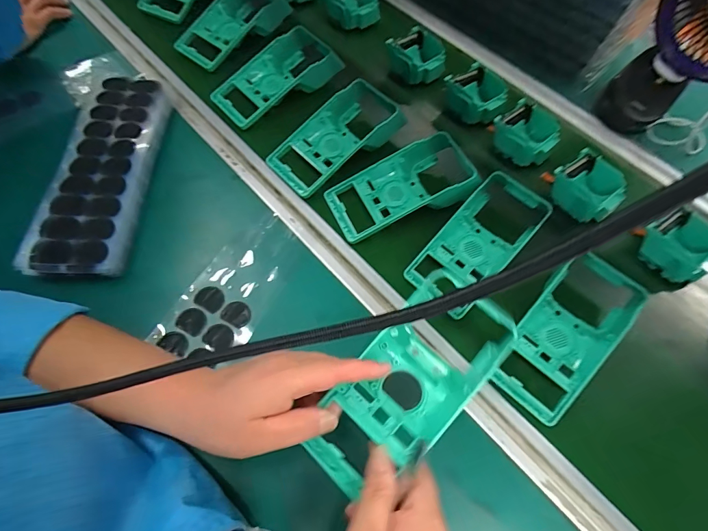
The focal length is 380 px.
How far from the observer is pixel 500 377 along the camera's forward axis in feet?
1.22

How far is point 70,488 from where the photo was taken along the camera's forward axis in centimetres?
21.3

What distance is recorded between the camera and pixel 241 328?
1.307 ft

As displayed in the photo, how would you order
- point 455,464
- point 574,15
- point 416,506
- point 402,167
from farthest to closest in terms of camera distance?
point 574,15
point 402,167
point 455,464
point 416,506

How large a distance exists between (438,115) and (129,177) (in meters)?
0.44

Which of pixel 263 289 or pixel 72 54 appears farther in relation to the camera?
pixel 72 54

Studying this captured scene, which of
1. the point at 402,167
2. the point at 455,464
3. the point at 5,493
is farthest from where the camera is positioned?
the point at 402,167

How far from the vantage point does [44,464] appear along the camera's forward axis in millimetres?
210

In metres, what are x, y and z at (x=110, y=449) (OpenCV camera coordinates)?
(-0.165, 0.125, 0.258)

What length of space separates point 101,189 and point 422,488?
1.465ft

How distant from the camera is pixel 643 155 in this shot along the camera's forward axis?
1.870ft

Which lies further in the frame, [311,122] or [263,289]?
[311,122]

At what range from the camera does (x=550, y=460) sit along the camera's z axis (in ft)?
1.16

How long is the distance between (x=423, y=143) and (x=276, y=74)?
267 mm

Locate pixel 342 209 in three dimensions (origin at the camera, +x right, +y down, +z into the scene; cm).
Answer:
(-1.5, -6.8, 46.8)

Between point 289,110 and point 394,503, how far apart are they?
0.50 metres

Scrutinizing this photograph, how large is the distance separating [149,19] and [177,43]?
175mm

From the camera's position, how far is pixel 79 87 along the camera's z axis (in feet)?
1.85

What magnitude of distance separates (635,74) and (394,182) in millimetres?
405

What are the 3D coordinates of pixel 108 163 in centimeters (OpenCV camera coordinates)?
(-28.9, -12.0, 44.9)

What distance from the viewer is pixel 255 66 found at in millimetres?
560

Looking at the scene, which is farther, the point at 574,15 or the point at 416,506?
the point at 574,15

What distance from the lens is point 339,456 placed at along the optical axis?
278 mm
